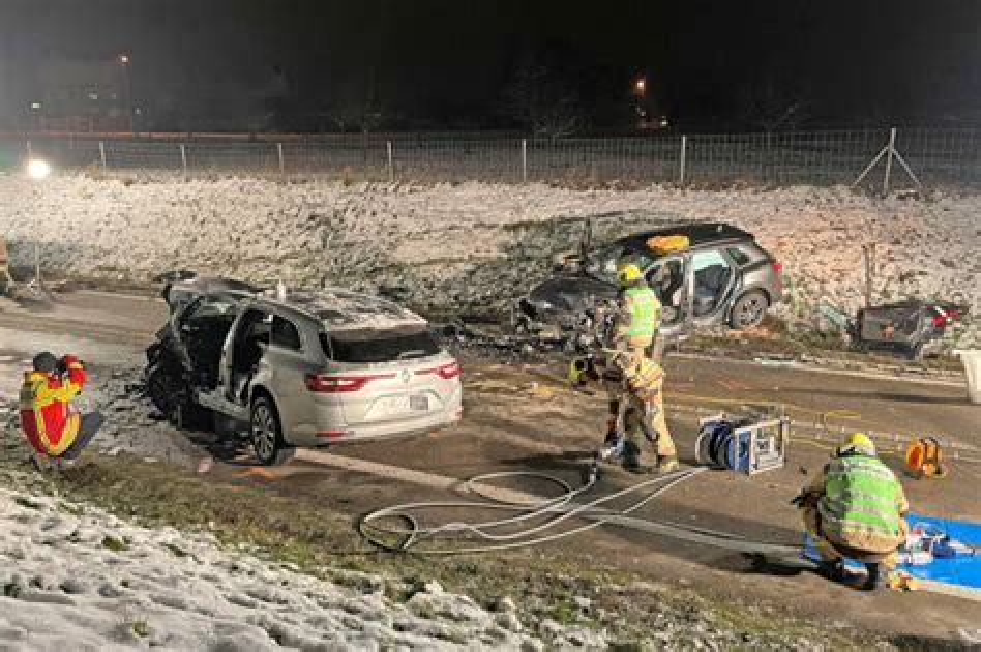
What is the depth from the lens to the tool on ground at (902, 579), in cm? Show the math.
Edge pixels: (887, 578), (918, 584)
Physical span parallel to the image plane ≈ 21.9 cm
Span in pixels = √((918 − 887)² + (584 − 578)²) = 32 px
Focal length ≈ 880 px
Depth = focal length × physical span ÷ span in pixels = 880 × 21.9 ÷ 32 = 602.2 cm
